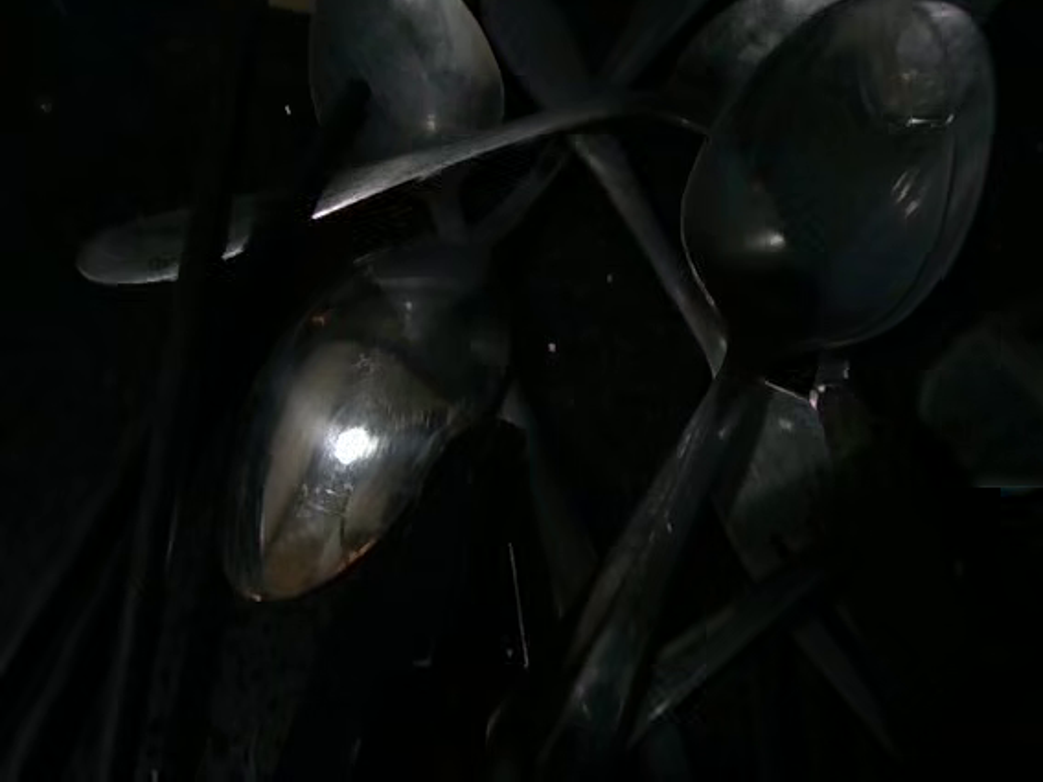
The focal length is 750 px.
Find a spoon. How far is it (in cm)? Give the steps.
Location: (786, 225)
Endpoints: (572, 640), (926, 3)
Size in pixels = √((926 − 572)² + (640 − 3)²) = 729 px
True size ≈ 9.7 cm
Distance = focal length × true size / size in pixels = 750 × 9.7 / 729 = 10.0 cm
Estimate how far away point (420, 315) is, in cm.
10.9
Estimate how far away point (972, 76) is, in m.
0.101
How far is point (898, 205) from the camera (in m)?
0.103
